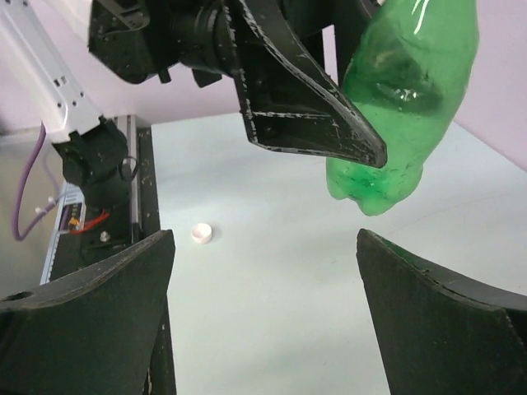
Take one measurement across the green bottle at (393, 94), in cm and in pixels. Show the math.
Real size ≈ 5.6 cm
Opposite edges: (346, 73), (450, 121)
Apparent size = √((450 - 346)² + (121 - 73)²) = 115 px
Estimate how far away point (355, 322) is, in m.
0.400
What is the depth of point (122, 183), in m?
0.519
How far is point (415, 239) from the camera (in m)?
0.498
